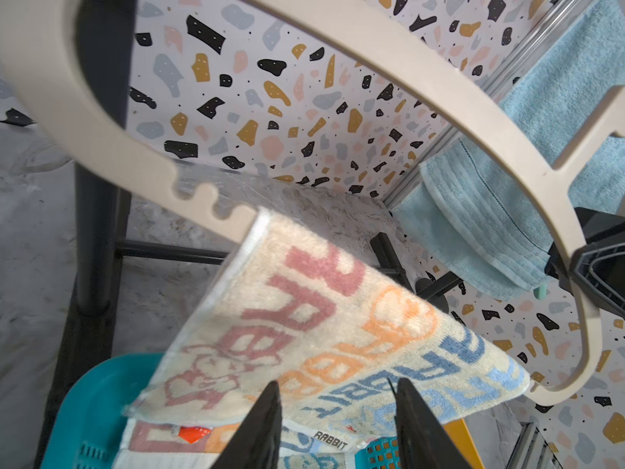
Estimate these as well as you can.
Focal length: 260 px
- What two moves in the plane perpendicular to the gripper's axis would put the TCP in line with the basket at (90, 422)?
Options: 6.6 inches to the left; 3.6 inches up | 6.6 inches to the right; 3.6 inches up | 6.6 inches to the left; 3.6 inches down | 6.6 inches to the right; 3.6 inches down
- 6.6 inches to the left; 3.6 inches down
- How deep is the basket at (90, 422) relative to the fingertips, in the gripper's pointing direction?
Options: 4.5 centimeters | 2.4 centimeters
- 4.5 centimeters
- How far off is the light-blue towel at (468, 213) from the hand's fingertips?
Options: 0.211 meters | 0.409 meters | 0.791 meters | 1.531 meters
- 0.409 meters
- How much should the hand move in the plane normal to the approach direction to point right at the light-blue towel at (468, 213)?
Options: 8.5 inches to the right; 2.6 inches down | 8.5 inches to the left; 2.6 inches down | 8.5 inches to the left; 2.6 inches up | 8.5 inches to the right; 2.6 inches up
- 8.5 inches to the right; 2.6 inches down
